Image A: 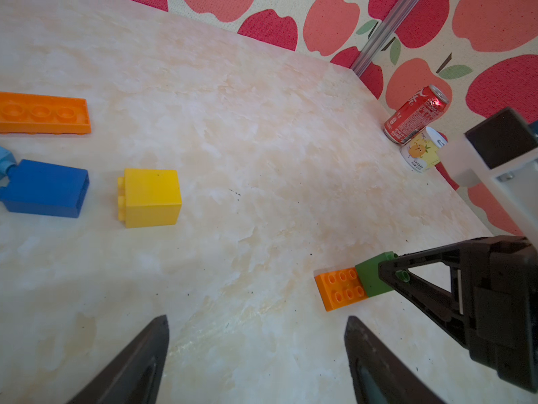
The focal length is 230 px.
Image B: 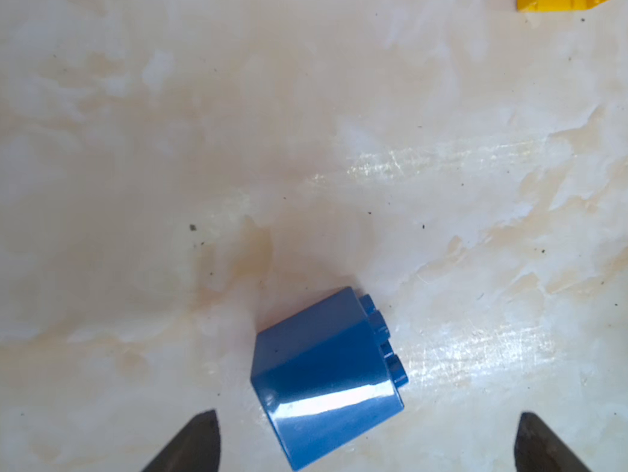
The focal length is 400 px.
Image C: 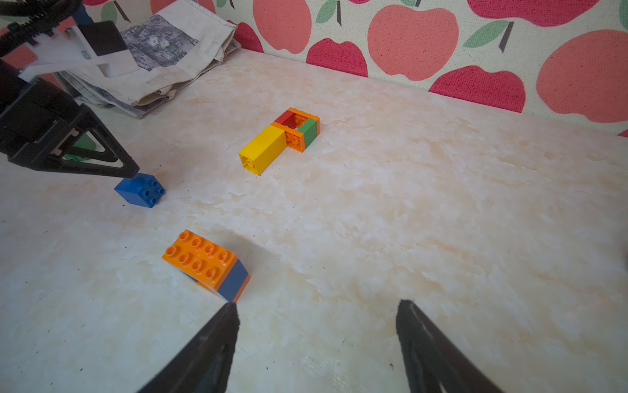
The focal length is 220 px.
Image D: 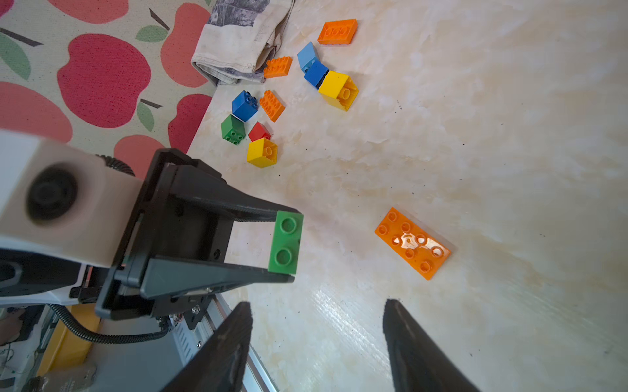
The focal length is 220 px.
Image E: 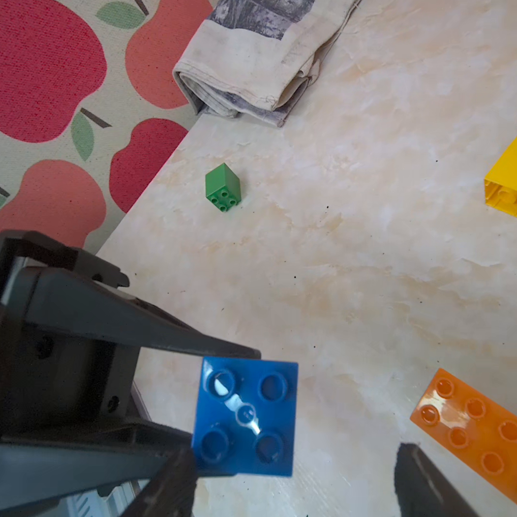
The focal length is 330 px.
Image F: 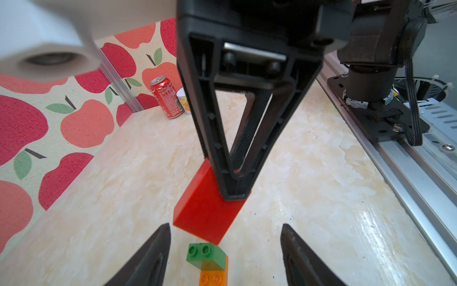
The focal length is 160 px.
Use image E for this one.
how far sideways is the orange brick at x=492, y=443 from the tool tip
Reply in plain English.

I need to move sideways to line up with the orange brick at x=492, y=443, and the move is 95 millimeters to the right.

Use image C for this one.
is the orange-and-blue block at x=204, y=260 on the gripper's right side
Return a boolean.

false

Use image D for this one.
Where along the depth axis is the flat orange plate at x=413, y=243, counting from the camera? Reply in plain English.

The depth at the flat orange plate at x=413, y=243 is 209 millimeters.

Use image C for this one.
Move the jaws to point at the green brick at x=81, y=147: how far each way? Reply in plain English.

The lateral and vertical move bringing the gripper in line with the green brick at x=81, y=147 is 211 millimeters to the left and 32 millimeters up.

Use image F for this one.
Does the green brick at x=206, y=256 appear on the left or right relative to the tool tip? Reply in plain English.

In the photo, the green brick at x=206, y=256 is found to the left of the gripper.

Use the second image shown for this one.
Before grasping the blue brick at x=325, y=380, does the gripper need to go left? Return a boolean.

true

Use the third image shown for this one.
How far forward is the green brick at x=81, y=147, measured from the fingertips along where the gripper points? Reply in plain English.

Projected onto the approach axis, the distance from the fingertips to the green brick at x=81, y=147 comes to 126 millimeters.

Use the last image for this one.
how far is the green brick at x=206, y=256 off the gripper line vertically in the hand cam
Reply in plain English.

The up/down offset of the green brick at x=206, y=256 from the tool axis, in the gripper's own frame, is 81 millimeters down.

